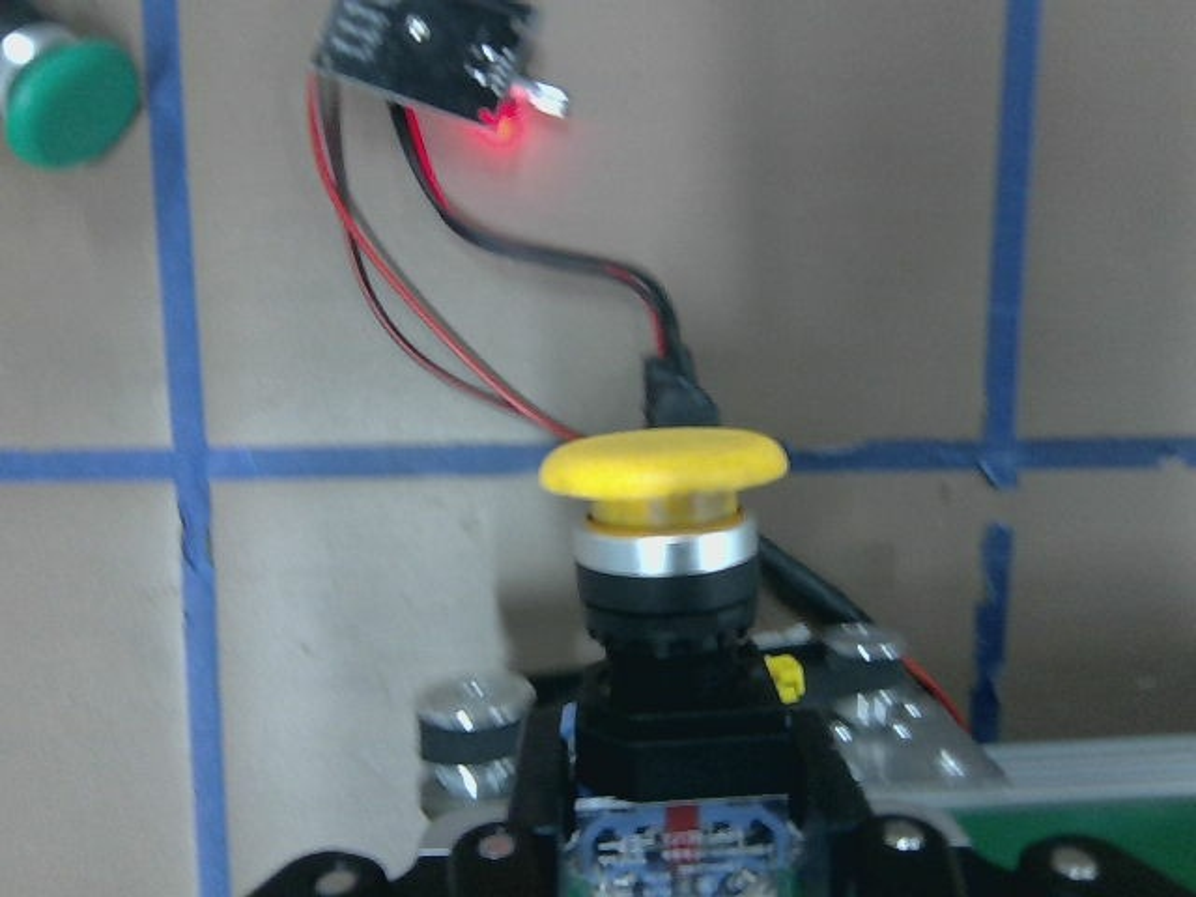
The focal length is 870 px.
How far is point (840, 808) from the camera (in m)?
0.116
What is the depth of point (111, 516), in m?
0.258
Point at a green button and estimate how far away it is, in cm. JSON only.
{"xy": [77, 98], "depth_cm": 22.1}
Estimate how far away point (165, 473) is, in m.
0.257
